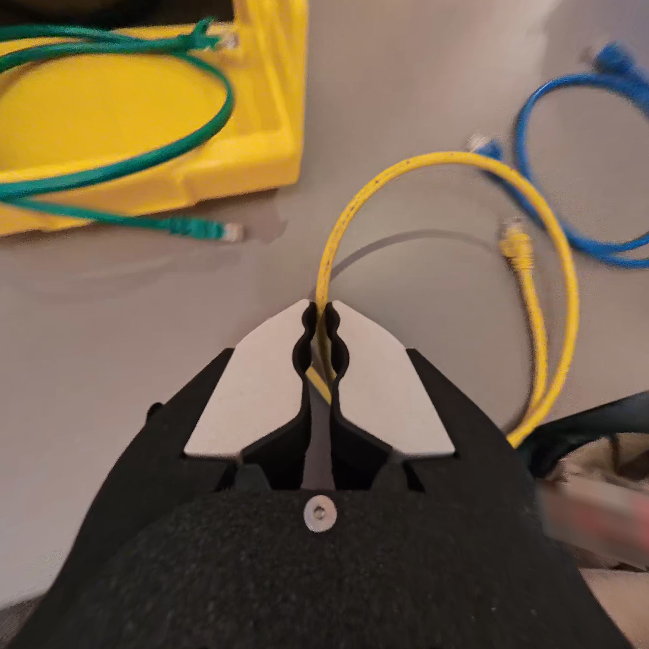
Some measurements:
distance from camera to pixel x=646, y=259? 20.7 centimetres
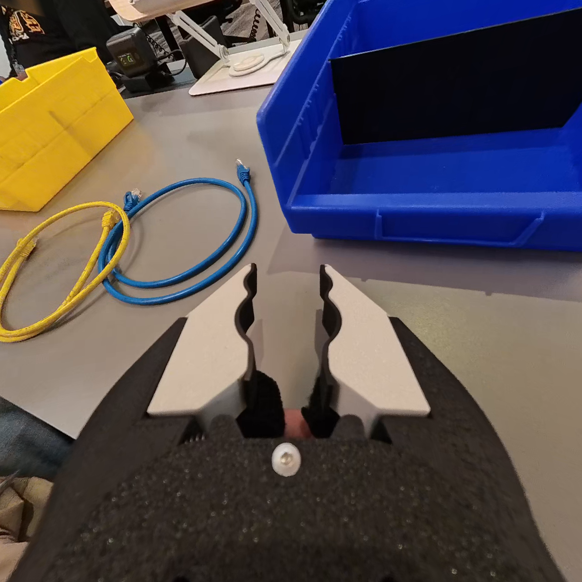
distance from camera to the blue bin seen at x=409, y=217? 14.4 centimetres
